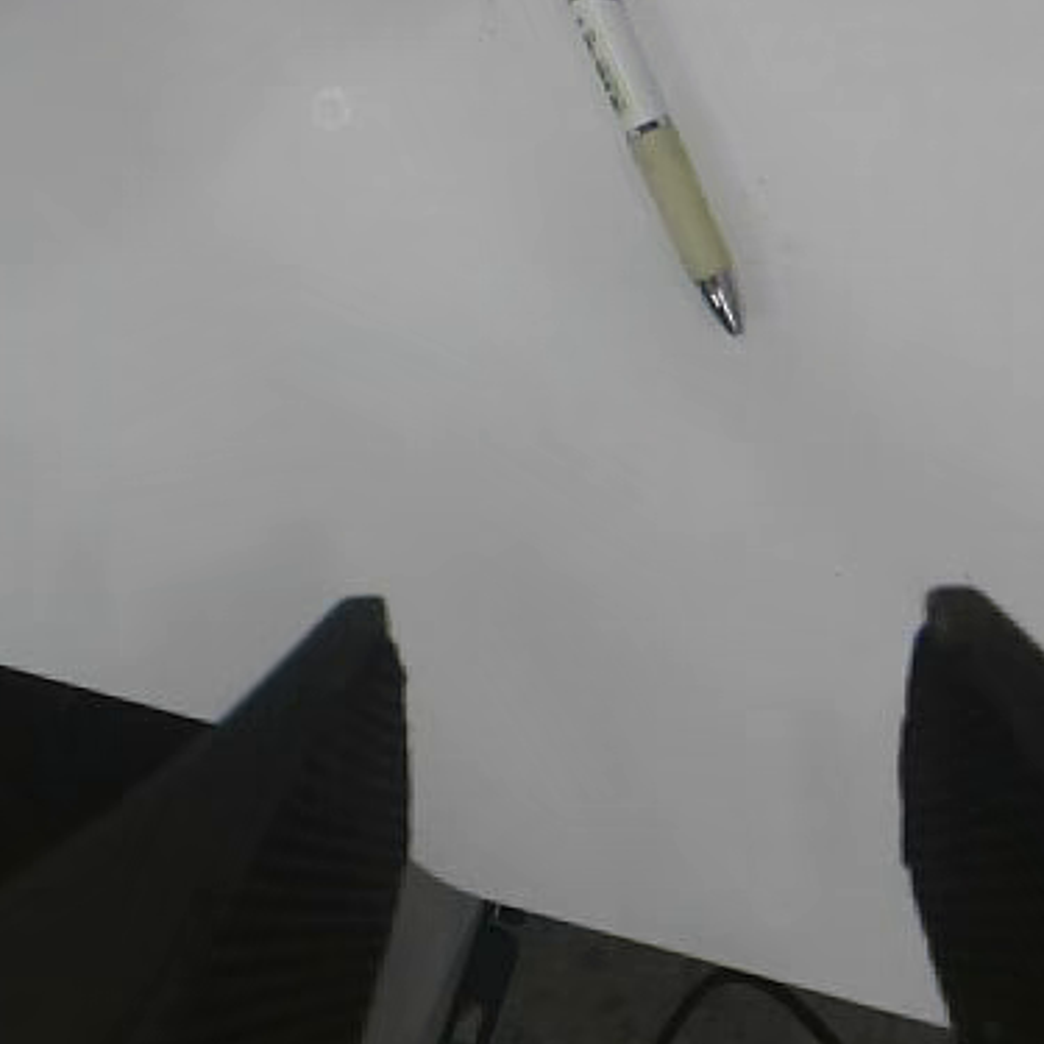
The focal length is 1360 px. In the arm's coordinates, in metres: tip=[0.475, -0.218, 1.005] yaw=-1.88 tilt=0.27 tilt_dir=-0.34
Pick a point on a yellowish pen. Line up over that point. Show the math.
Yellowish pen: at (608, 34)
Where the gripper would land: (624, 311)
Gap right in the image ~ -0.004 m
Gap up in the image ~ 0.067 m
Image right, in the arm's axes = (cos(yaw), sin(yaw)) = (cos(-1.88), sin(-1.88)) = (-0.304, -0.953)
Image up, in the arm's axes = (-sin(yaw), cos(yaw)) = (0.953, -0.304)
Move = gap right * image right + gap up * image up = -0.004 * (-0.304, -0.953) + 0.067 * (0.953, -0.304) = (0.065, -0.017) m
Goal = tip + move = (0.475, -0.218) + (0.065, -0.017) = (0.540, -0.235) m
Length of the move = sqrt(0.065**2 + (-0.017)**2) = 0.067 m
Lined up before moving (within 0.02 m)? 0.067 >= 0.02, so no
